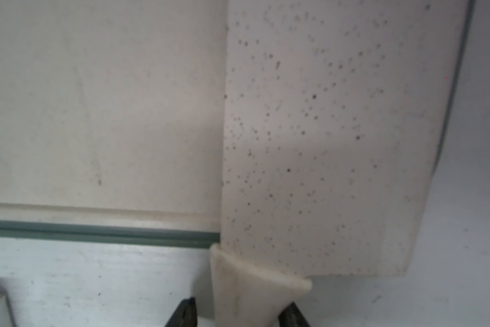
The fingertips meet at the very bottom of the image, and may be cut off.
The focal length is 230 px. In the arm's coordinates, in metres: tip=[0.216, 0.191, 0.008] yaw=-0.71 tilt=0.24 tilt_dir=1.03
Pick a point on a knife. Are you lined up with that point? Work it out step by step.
Knife: at (322, 119)
Spot straight below the gripper: (231, 313)
Error right in the image ≈ 0.027 m
Error up in the image ≈ 0.072 m
Image right, in the arm's axes = (cos(yaw), sin(yaw)) = (cos(-0.71), sin(-0.71)) = (0.758, -0.652)
Image up, in the arm's axes = (-sin(yaw), cos(yaw)) = (0.652, 0.758)
Move = error right * image right + error up * image up = 0.027 * (0.758, -0.652) + 0.072 * (0.652, 0.758) = (0.067, 0.037) m
Target = tip + move = (0.216, 0.191) + (0.067, 0.037) = (0.283, 0.228) m
Length of the move = sqrt(0.067^2 + 0.037^2) = 0.077 m
Lined up (within 0.02 m)? 0.077 >= 0.02, so no
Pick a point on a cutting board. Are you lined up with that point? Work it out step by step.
Cutting board: at (44, 102)
Spot straight below the gripper: (231, 313)
Error right in the image ≈ -0.064 m
Error up in the image ≈ 0.077 m
Image right, in the arm's axes = (cos(yaw), sin(yaw)) = (cos(-0.71), sin(-0.71)) = (0.758, -0.652)
Image up, in the arm's axes = (-sin(yaw), cos(yaw)) = (0.652, 0.758)
Move = error right * image right + error up * image up = -0.064 * (0.758, -0.652) + 0.077 * (0.652, 0.758) = (0.002, 0.100) m
Target = tip + move = (0.216, 0.191) + (0.002, 0.100) = (0.218, 0.291) m
Length of the move = sqrt(0.002^2 + 0.100^2) = 0.100 m
Lined up (within 0.02 m)? 0.100 >= 0.02, so no
